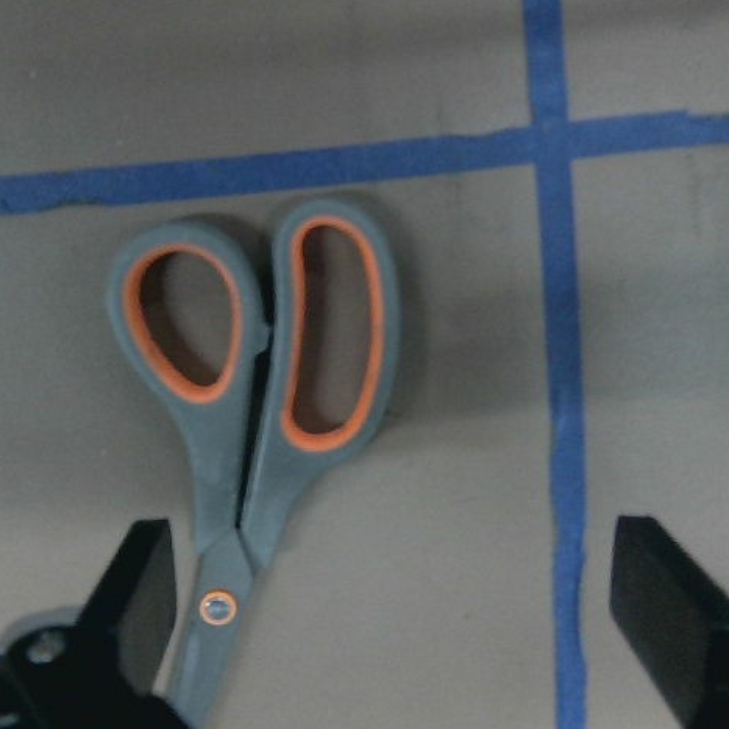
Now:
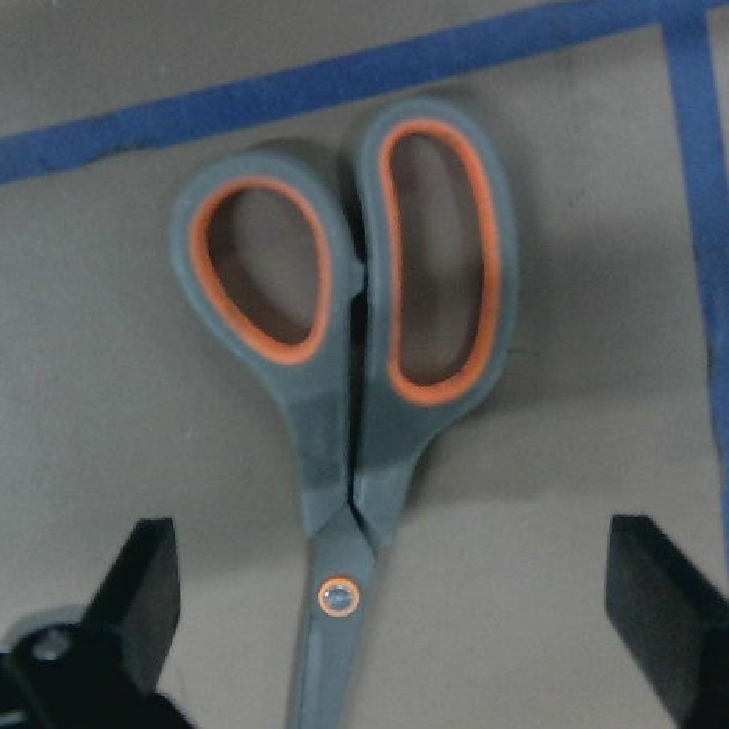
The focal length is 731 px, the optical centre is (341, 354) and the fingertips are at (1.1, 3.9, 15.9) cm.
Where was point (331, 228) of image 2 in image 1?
[246, 295]
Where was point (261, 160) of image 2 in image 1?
[193, 231]
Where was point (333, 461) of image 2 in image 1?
[226, 490]
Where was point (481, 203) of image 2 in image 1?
[373, 290]
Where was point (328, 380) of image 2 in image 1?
[229, 420]
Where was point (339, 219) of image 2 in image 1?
[253, 288]
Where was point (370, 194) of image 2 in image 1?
[282, 271]
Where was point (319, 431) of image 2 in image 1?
[216, 463]
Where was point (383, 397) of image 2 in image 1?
[274, 440]
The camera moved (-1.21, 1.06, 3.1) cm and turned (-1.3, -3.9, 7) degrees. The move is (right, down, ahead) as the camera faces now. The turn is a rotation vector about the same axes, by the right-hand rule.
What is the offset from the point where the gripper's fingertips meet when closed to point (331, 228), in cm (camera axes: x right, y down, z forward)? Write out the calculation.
Match in image 1: (246, 295)
Lens distortion: small
With the camera's turn undone = (246, 295) rotated by (1.3, 3.9, -7) degrees = (289, 288)
Disparity in y = 288 − 228 = 60 px
Pixels from centre = 288 − 354 = -66 px
Depth = (focal length × move down − pixels from centre × move ahead) / disparity = (731 × 1.06 − (-66) × 3.1) / 60 = (774.86 − (-204.6)) / 60 = 979.46 / 60 = 16.3 cm
Right of the camera = (x − centre x) × depth / focal length = (331 − 341) × 16.3 / 731 = -0.2 cm
Down from the camera = (y − centre y) × depth / focal length = (228 − 354) × 16.3 / 731 = -2.8 cm
Offset = (right, down, depth) − fingertips = (-0.2, -2.8, 16.3) − (1.1, 3.9, 15.9) = (-1.3, -6.7, 0.4) cm
If I closed now, would that point be between the fingertips? no
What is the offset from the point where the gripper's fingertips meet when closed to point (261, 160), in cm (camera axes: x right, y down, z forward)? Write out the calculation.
Match in image 1: (193, 231)
Lens distortion: small
With the camera's turn undone = (193, 231) rotated by (1.3, 3.9, -7) degrees = (229, 231)
Disparity in y = 231 − 160 = 71 px
Pixels from centre = 231 − 354 = -123 px
Depth = (focal length × move down − pixels from centre × move ahead) / disparity = (731 × 1.06 − (-123) × 3.1) / 71 = (774.86 − (-381.3)) / 71 = 1156.16 / 71 = 16.3 cm
Right of the camera = (x − centre x) × depth / focal length = (261 − 341) × 16.3 / 731 = -1.8 cm
Down from the camera = (y − centre y) × depth / focal length = (160 − 354) × 16.3 / 731 = -4.3 cm
Offset = (right, down, depth) − fingertips = (-1.8, -4.3, 16.3) − (1.1, 3.9, 15.9) = (-2.9, -8.2, 0.4) cm
If I closed now, would that point be between the fingertips? no
